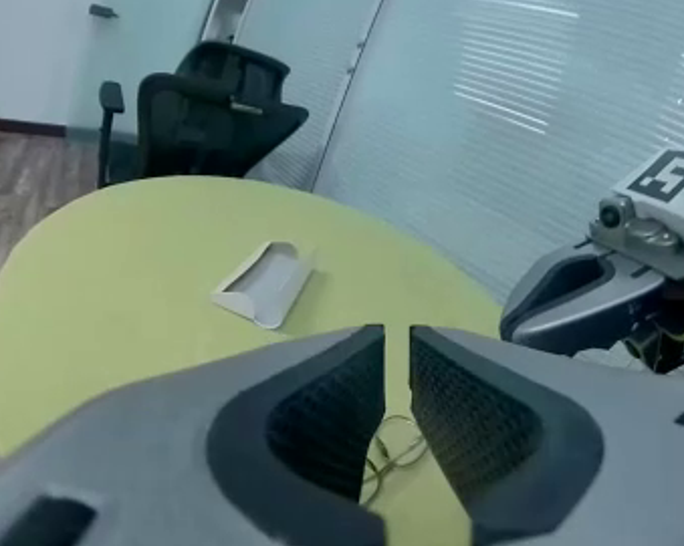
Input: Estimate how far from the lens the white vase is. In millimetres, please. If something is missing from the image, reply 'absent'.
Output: absent
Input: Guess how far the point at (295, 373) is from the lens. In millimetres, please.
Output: around 89 mm
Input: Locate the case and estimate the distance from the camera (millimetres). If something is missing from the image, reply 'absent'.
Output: (259, 283), 433 mm
